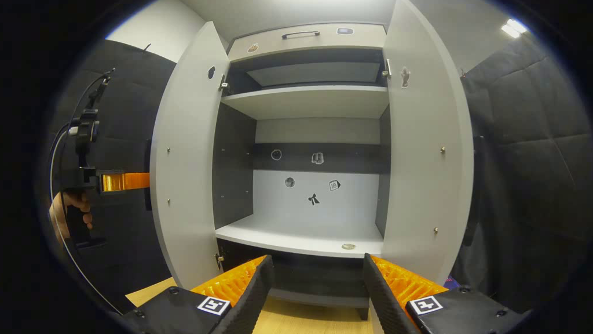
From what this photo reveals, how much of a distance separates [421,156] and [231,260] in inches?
24.22

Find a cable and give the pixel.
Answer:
(61, 199)

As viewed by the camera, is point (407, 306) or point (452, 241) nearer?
point (407, 306)

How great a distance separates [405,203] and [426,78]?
22.7cm

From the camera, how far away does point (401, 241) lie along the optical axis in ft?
0.839

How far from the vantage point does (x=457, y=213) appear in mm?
116

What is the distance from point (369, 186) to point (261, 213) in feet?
1.456

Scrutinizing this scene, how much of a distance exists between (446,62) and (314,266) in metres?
0.708

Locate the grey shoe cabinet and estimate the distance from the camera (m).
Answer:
(306, 100), 0.508 m

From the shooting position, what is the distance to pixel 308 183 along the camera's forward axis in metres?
0.684

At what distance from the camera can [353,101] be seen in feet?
1.558

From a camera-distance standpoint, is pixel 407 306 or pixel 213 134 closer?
pixel 407 306

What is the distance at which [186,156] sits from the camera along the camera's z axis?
1.289 ft

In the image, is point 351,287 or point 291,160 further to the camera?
point 291,160

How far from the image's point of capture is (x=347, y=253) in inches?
15.51

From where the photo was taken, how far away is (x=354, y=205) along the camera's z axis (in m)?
0.635

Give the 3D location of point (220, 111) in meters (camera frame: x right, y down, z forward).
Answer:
(-0.232, -0.192, 0.511)

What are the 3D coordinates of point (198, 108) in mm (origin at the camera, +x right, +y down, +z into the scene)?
(-259, -176, 416)

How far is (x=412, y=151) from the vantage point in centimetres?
25.1
